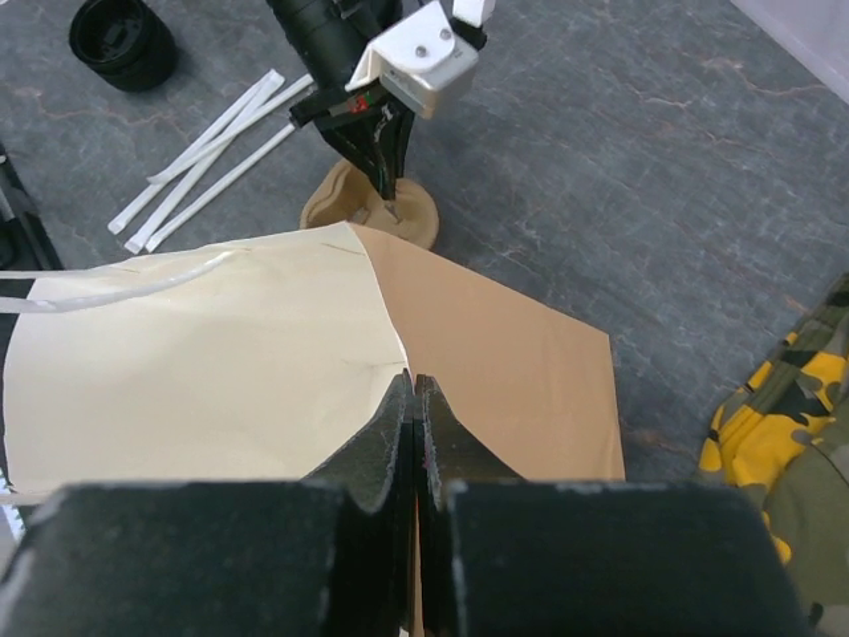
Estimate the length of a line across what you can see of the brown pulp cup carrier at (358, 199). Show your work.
Physical span ≈ 10.4 cm
Opposite edges: (315, 192), (437, 213)
Span in the image = √((437 - 315)² + (213 - 192)²) = 124 px
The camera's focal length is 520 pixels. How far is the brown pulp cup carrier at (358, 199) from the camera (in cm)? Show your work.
Distance = focal length · physical span / span in the image = 520 · 10.4 / 124 = 43.6 cm
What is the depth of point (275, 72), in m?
0.555
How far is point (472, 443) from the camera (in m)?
0.096
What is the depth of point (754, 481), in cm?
39.2
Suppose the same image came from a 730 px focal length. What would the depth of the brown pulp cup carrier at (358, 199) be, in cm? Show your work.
Distance = focal length · physical span / span in the image = 730 · 10.4 / 124 = 61.2 cm
